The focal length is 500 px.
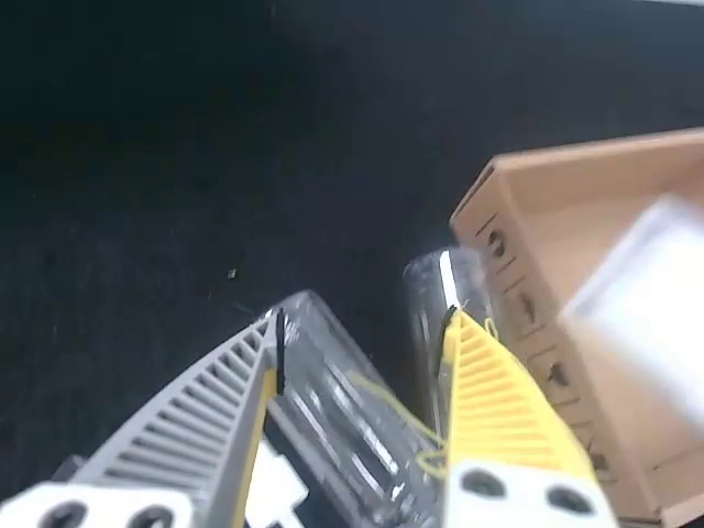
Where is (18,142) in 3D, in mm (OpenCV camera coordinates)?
(-163, -58, 253)

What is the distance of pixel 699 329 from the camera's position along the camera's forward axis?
10.72 inches

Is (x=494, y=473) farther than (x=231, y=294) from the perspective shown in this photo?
No

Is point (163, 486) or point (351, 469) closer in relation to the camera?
point (163, 486)

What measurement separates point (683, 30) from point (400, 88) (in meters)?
0.26

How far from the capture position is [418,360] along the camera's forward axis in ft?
0.74

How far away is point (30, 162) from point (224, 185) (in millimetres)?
95

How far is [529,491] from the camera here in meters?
0.08

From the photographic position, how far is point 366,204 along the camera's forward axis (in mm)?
270

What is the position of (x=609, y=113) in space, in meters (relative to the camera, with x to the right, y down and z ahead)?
(0.178, -0.095, 0.332)

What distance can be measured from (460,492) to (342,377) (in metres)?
0.11

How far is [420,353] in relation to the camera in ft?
0.73

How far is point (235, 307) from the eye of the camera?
234 millimetres

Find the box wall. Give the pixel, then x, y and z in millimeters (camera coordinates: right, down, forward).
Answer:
[528, 286], at (80, 12, 213)

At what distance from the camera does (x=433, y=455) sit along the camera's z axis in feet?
0.61

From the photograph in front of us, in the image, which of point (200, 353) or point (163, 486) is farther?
point (200, 353)

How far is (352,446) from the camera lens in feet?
0.60

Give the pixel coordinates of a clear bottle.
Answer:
(334, 406)

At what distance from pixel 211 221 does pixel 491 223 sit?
5.33 inches
